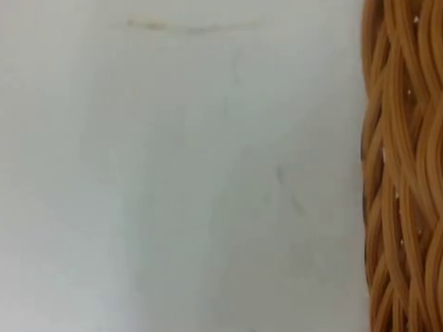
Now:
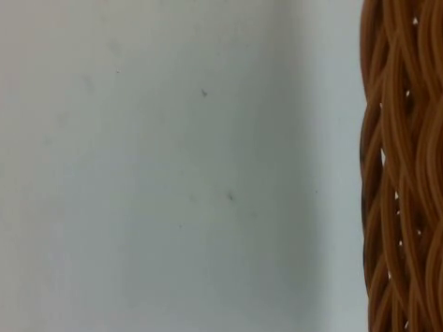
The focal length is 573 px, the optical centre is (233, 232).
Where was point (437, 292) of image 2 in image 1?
on the gripper
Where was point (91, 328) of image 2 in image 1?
out of view
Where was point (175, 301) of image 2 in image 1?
out of view
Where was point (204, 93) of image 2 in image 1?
out of view
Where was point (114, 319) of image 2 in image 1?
out of view
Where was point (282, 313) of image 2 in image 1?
out of view
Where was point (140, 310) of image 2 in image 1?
out of view
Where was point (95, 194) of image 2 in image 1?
out of view
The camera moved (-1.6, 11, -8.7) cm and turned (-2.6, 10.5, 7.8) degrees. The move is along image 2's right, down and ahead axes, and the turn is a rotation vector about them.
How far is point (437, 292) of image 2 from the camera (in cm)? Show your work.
Same point in image 1: it moves with the camera, so can't triangulate
Estimated depth: about 10.0 cm
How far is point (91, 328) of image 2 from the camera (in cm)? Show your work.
Same point in image 1: out of view, so can't triangulate
Estimated depth: about 27.9 cm
